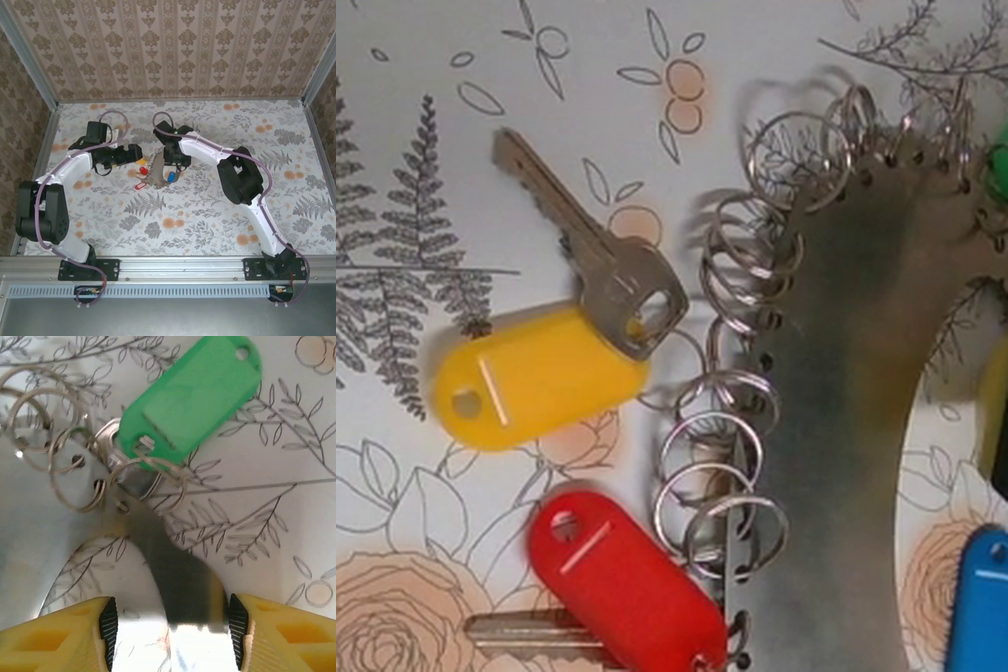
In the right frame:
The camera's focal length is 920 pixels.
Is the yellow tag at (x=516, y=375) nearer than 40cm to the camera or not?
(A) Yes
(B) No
A
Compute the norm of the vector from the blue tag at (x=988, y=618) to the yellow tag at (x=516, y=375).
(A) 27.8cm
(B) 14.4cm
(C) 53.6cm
B
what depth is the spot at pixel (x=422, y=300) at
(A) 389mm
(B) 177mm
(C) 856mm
B
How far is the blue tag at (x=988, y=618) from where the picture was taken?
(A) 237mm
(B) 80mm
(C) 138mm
A
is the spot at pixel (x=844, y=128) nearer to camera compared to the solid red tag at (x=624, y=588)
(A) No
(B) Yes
A
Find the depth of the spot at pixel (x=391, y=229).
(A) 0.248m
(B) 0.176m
B
